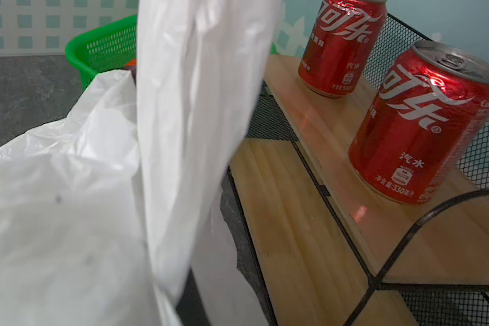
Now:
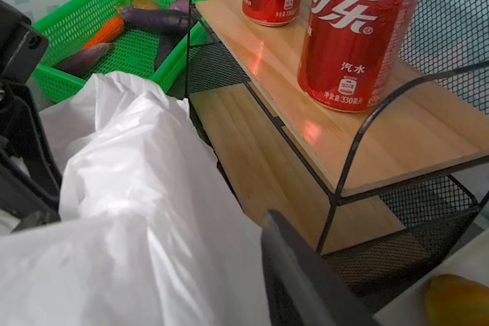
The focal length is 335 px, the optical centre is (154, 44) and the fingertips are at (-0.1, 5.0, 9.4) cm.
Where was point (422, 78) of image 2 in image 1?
[482, 191]
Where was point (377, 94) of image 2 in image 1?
[429, 192]
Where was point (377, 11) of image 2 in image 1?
[450, 115]
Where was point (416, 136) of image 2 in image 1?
[461, 245]
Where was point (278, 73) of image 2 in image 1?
[328, 143]
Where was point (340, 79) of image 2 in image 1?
[396, 168]
